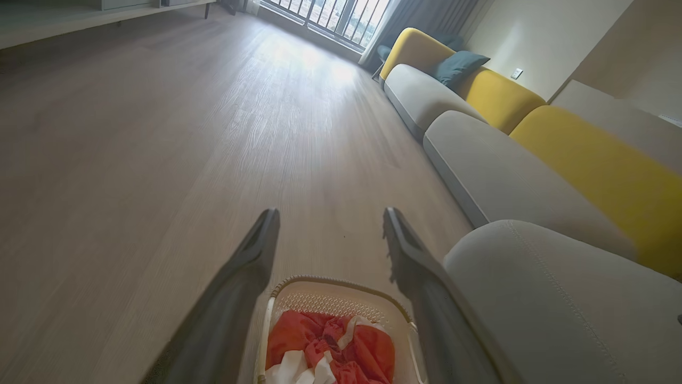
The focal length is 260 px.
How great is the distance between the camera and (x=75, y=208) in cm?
57.2

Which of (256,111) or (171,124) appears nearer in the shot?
(171,124)

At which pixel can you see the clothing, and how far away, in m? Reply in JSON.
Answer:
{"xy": [330, 347], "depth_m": 0.510}

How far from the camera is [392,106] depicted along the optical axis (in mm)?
2444

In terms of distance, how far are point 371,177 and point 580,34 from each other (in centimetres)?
217.0

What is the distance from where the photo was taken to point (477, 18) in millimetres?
3133

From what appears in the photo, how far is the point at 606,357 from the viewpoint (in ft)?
1.322

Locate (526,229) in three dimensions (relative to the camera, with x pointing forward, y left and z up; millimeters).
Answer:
(626, -458, -112)

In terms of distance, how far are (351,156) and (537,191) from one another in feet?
2.646

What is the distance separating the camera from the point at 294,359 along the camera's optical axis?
431 millimetres

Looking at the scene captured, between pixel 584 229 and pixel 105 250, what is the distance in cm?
139.5

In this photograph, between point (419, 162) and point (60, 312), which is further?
point (419, 162)

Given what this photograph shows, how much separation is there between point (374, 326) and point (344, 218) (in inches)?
16.81

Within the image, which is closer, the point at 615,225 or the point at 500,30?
the point at 615,225

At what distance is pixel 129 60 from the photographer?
114.5 cm

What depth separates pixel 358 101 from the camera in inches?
83.65

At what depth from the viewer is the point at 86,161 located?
671 millimetres

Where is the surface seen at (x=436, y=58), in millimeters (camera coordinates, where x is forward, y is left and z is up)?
(2694, -1019, 1303)

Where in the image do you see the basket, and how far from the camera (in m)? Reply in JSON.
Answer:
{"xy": [341, 298], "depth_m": 0.540}
